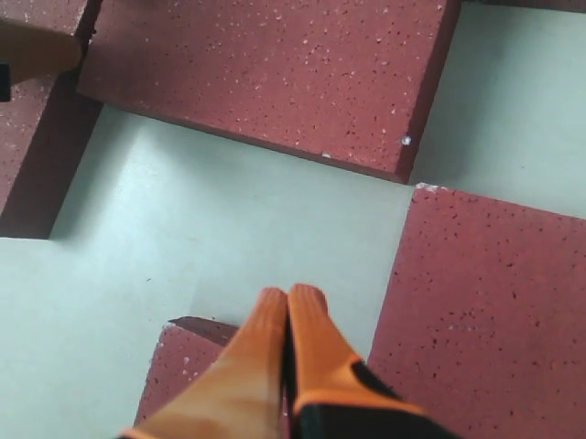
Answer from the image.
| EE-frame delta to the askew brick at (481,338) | 3.5 inches right, then 2.4 inches down, then 2.8 inches forward |
